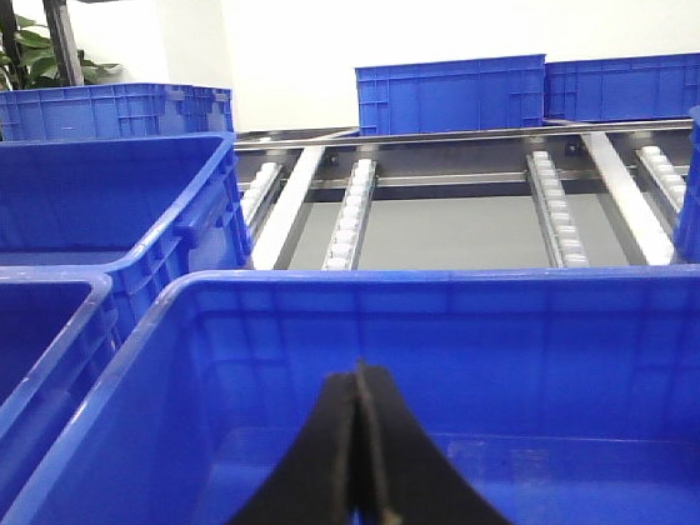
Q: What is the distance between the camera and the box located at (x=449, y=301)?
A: roughly 453 mm
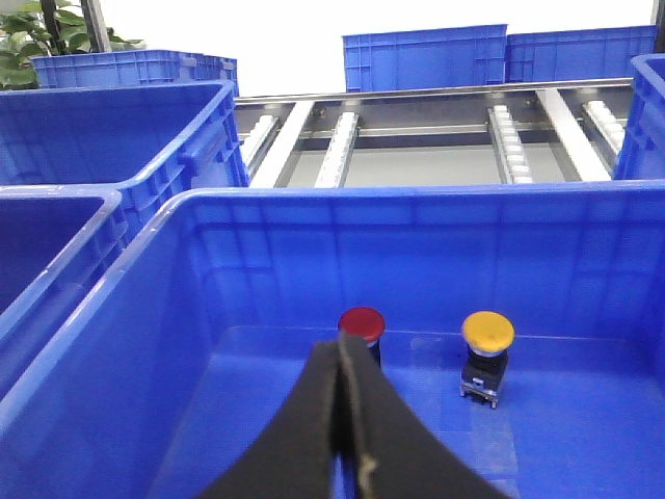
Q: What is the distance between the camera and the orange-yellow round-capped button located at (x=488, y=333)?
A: roughly 395 mm
